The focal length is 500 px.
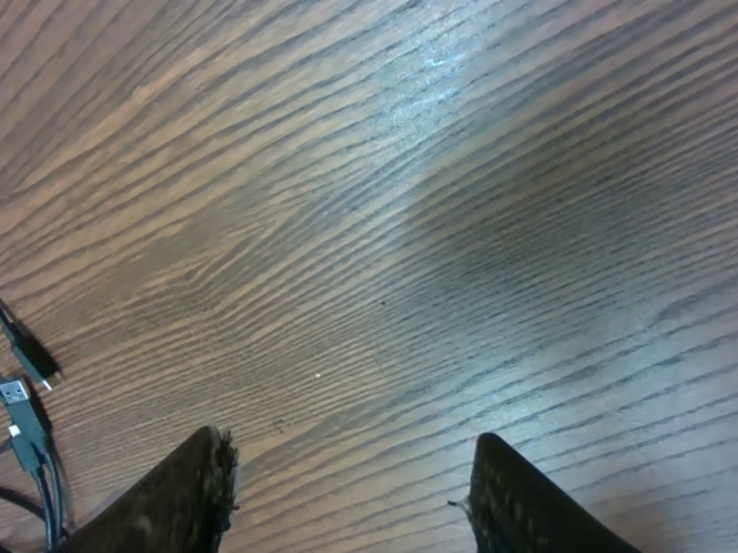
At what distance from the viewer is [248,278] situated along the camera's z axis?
217 mm

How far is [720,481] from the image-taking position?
0.202m

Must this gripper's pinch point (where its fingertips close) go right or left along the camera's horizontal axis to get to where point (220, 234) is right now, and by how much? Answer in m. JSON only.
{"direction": "left", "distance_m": 0.061}

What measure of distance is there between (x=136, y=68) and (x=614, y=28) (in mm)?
172

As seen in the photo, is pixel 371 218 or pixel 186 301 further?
pixel 186 301

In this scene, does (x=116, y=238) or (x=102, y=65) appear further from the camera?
(x=116, y=238)

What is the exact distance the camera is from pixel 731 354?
18.2 centimetres

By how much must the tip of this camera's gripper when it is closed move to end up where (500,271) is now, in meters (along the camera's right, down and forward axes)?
(0.052, -0.036, 0.096)

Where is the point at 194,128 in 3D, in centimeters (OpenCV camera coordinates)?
(-7.0, -5.9, 19.7)

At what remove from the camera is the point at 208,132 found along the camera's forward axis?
0.196m

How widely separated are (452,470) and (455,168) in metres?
0.139

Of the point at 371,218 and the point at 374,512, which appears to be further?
the point at 374,512

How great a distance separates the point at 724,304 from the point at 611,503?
10.0 centimetres

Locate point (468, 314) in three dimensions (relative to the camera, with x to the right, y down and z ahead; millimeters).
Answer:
(39, 15, 200)

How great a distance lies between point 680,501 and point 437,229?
0.154 meters

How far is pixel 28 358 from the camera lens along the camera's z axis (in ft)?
0.855

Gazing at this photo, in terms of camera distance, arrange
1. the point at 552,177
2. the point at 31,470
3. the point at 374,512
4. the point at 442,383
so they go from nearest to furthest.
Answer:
1. the point at 552,177
2. the point at 442,383
3. the point at 374,512
4. the point at 31,470

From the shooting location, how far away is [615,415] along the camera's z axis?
202 mm

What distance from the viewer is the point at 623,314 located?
0.610 ft

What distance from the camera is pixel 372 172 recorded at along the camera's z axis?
18.8 cm

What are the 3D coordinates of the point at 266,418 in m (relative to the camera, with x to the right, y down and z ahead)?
(-0.050, 0.070, 0.244)

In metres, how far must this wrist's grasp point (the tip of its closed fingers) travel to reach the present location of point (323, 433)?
0.152

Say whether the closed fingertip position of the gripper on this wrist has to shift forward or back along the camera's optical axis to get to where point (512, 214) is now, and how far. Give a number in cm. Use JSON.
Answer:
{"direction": "forward", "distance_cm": 8.7}

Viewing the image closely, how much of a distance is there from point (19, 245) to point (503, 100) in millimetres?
233

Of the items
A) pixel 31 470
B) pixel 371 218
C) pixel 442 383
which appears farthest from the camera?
pixel 31 470

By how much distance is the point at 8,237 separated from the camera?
0.787 feet

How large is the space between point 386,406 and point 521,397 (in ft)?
0.193
